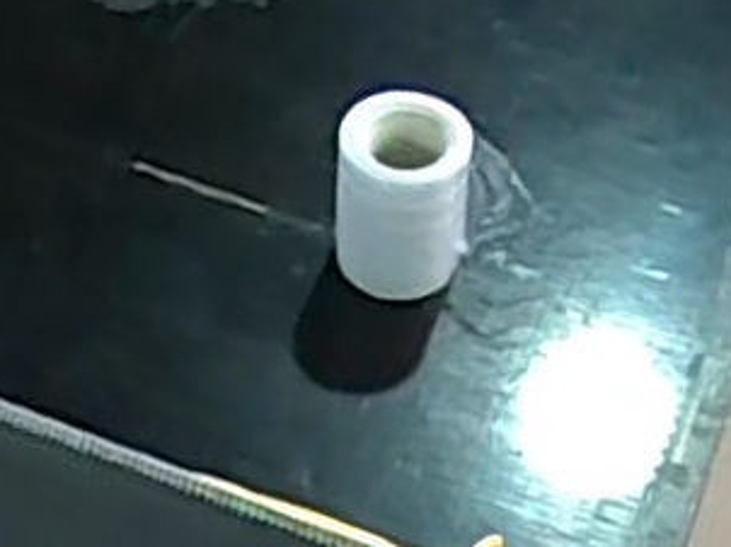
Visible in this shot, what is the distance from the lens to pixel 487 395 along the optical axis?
0.621 meters

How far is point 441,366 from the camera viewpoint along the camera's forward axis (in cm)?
63.8

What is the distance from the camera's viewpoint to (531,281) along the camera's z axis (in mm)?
656

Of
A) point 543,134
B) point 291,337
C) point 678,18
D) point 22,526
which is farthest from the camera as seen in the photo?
point 678,18

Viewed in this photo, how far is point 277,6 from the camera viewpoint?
2.622ft

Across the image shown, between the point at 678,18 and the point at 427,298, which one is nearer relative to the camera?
the point at 427,298

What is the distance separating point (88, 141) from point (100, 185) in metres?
0.024

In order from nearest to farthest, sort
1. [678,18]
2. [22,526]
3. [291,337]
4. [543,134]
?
[22,526]
[291,337]
[543,134]
[678,18]

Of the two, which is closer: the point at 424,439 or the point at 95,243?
the point at 424,439

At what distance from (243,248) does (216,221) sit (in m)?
0.019

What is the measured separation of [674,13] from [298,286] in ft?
0.876

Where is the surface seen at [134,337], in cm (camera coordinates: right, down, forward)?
(-9.2, 2.5, 65.0)

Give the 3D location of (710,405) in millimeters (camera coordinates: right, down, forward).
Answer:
(133, 51, 622)

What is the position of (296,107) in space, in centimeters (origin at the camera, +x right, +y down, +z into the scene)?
(-3.2, -7.6, 73.8)

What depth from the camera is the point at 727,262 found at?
67.4 cm

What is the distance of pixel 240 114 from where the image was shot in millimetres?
723

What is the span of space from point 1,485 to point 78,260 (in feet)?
0.419

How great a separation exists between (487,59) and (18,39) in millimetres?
221

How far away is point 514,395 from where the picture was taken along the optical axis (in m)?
0.620

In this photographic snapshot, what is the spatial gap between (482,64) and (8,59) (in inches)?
8.73

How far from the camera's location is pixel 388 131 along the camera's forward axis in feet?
2.075

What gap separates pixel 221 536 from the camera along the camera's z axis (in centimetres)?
56.7

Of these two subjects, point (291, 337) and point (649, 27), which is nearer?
point (291, 337)
